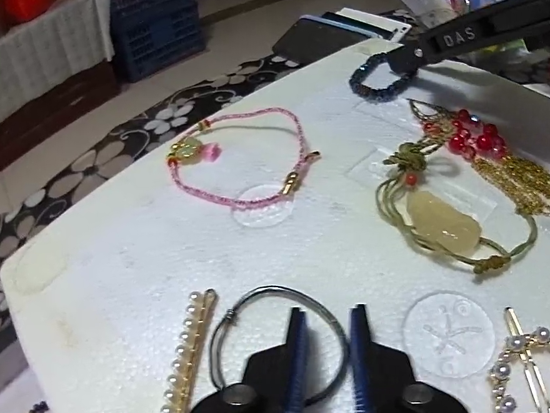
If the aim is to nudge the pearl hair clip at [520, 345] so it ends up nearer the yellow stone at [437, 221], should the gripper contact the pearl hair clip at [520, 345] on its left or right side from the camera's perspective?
right
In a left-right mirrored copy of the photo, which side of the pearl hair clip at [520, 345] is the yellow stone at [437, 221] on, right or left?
right
